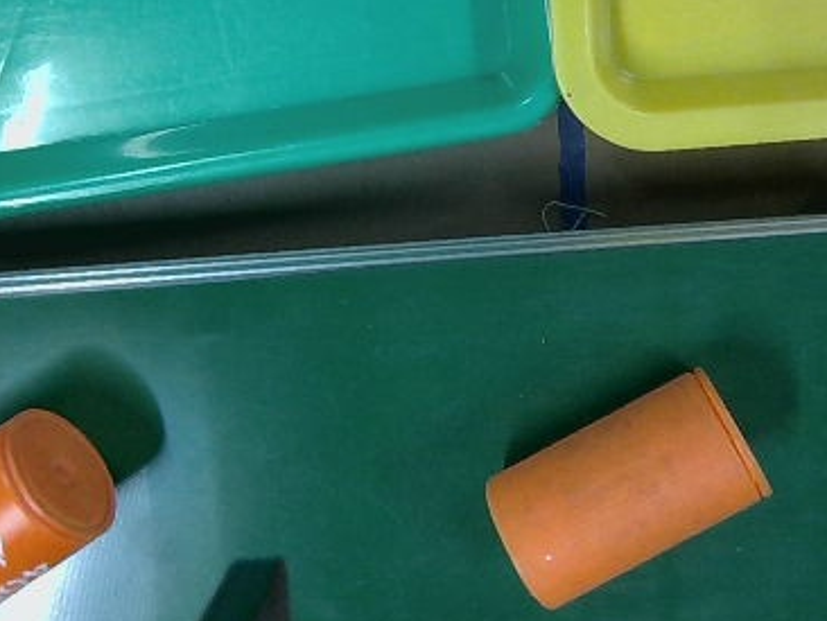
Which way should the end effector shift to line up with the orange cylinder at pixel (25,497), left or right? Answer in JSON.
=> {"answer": "left"}
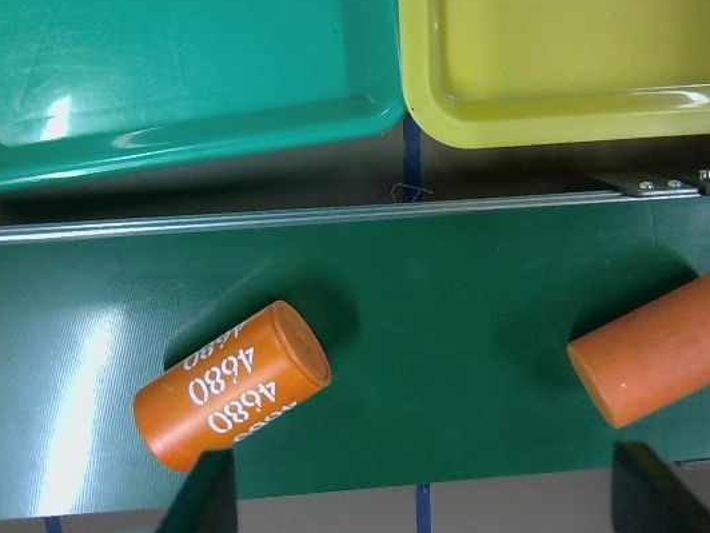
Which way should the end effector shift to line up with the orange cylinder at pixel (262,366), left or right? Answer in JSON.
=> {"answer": "left"}
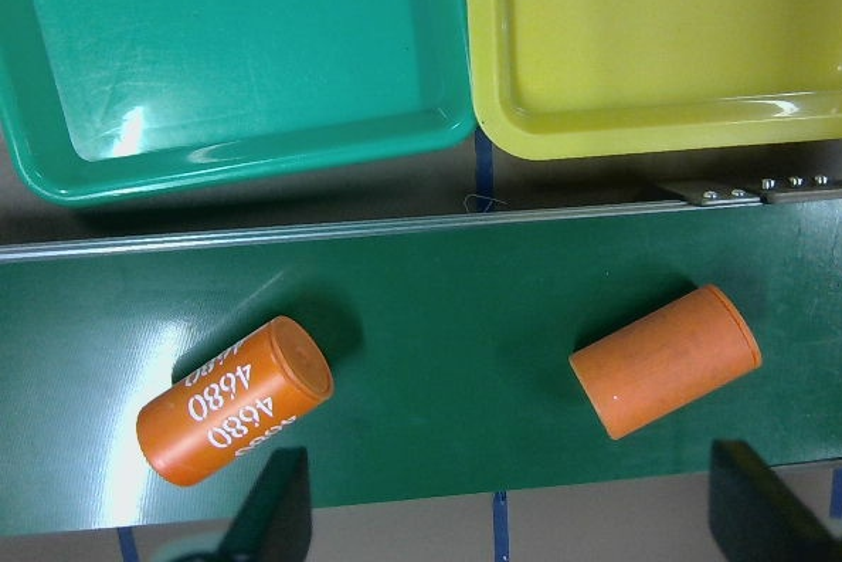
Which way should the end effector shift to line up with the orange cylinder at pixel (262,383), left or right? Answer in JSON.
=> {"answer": "left"}
